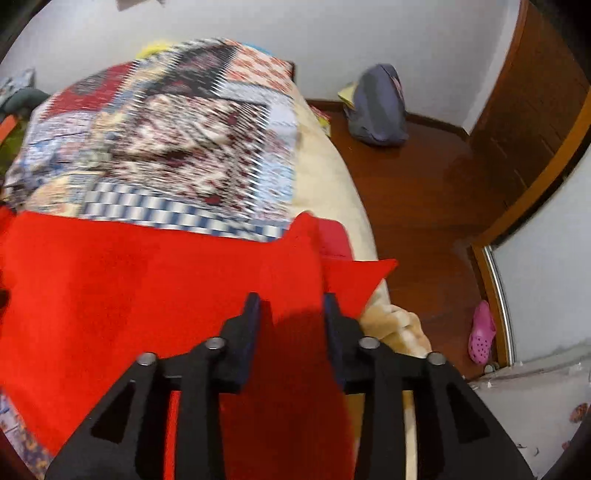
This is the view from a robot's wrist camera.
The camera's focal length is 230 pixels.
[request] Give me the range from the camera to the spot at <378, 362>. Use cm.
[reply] Around 6.4 cm.
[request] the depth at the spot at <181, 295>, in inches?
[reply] It's 5.2 in away.
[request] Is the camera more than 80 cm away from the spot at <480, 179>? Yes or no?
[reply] Yes
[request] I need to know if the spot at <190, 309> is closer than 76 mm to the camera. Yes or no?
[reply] No
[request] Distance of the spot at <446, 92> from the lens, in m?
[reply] It's about 0.986 m away.
